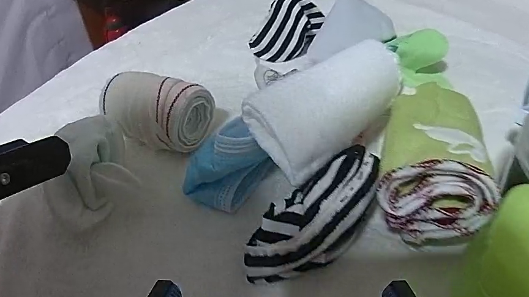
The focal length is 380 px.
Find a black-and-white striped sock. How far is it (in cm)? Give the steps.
Pixel: (311, 211)
Edges: (246, 275), (378, 174)
Apparent size = √((378 - 246)² + (275 - 174)²) = 166 px
Actual size ≈ 7.4 cm
Distance = focal length · actual size / apparent size = 380 · 7.4 / 166 = 16.9 cm
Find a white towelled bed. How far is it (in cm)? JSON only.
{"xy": [35, 259], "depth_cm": 19.1}
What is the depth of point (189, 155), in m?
0.237
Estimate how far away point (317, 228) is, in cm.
15.4
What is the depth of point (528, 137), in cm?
13.8
